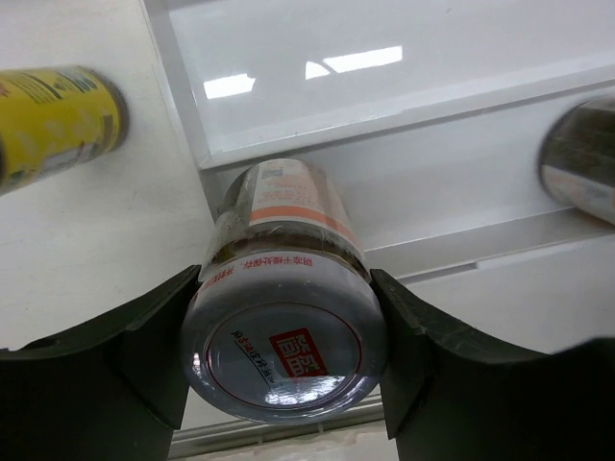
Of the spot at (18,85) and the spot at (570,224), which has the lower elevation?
The spot at (570,224).

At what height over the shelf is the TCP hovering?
~3.2 in.

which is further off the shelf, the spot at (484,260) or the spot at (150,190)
The spot at (484,260).

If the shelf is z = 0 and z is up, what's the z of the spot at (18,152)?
~3.4 in.

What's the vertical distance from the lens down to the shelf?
~8.3 in.

